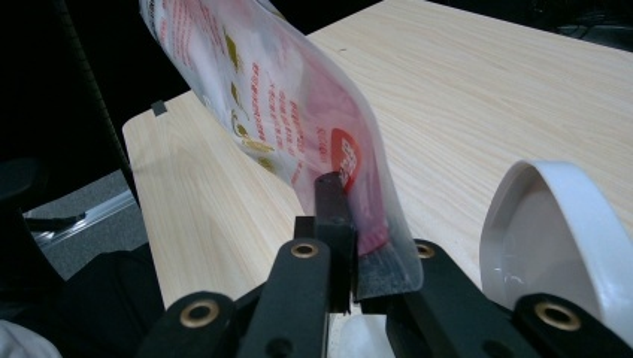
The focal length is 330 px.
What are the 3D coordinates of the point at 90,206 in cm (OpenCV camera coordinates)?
(-93.5, 11.2, 133.6)

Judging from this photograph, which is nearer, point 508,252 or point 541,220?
point 541,220

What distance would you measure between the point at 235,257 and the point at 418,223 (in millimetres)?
176

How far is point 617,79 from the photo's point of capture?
369 millimetres

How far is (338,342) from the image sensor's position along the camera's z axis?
0.783 feet

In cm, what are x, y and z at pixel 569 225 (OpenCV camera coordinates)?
(6.5, 1.2, 8.2)

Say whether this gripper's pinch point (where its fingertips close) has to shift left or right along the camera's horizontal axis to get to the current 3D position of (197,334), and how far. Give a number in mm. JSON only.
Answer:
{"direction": "left", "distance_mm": 29}

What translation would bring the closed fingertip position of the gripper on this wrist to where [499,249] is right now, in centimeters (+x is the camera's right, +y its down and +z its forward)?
(7.2, 2.3, 3.0)

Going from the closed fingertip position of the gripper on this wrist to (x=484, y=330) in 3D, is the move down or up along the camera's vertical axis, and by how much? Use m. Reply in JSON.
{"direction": "down", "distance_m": 0.016}

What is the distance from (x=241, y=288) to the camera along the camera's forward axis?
289 mm

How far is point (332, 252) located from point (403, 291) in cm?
2.1

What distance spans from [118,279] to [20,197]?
5.66 inches

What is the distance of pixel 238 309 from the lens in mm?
65

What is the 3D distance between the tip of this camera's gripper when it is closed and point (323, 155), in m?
0.021

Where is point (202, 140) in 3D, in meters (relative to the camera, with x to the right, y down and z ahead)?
(-0.159, -0.054, 0.454)

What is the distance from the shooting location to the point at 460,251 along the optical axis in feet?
0.886

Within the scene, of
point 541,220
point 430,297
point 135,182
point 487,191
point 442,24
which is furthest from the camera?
point 442,24

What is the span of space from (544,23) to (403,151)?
5.093 ft

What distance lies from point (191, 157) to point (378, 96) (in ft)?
0.868

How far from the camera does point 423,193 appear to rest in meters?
0.318

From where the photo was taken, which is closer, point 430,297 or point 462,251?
point 430,297

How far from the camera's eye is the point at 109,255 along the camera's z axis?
448mm

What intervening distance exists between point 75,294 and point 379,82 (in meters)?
0.486

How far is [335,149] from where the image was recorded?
0.109 m

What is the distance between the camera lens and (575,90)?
0.371 m

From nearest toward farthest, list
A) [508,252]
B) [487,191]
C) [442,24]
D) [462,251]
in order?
[508,252] → [462,251] → [487,191] → [442,24]

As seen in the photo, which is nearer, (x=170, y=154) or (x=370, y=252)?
(x=370, y=252)
